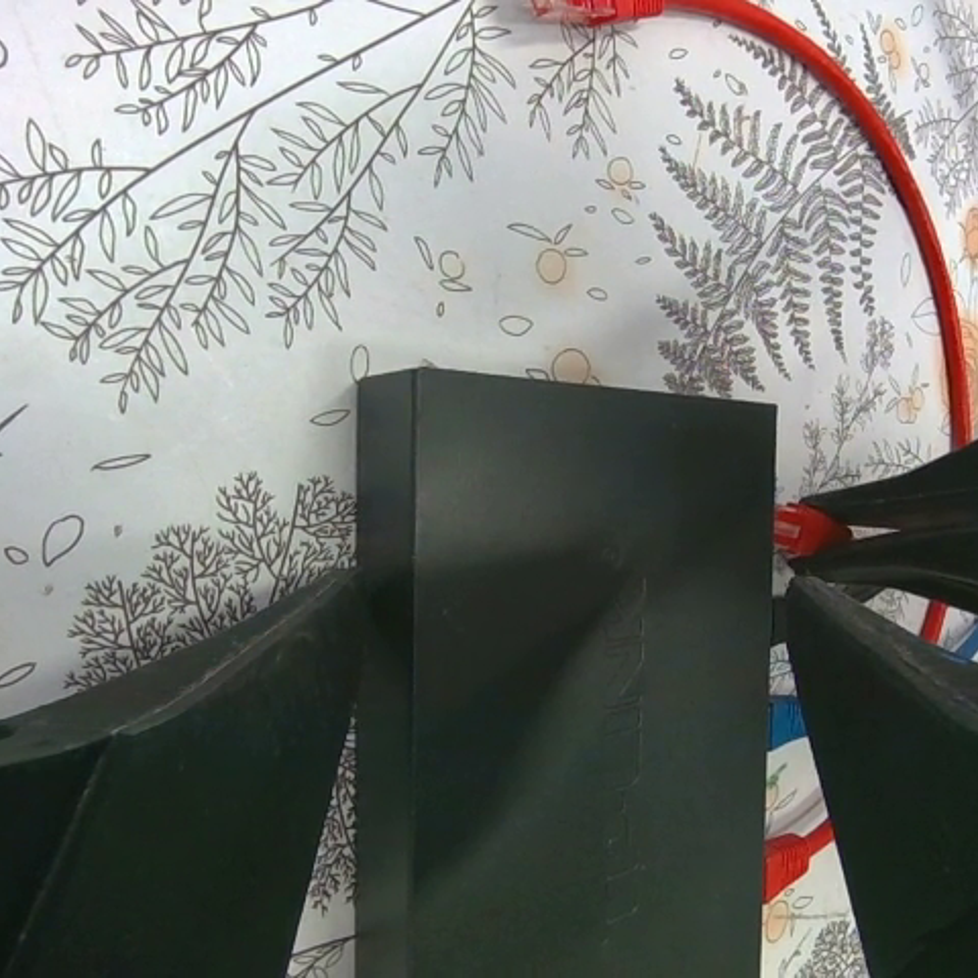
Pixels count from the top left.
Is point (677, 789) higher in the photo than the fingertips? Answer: no
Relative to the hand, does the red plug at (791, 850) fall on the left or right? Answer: right
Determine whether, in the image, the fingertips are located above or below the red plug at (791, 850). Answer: above
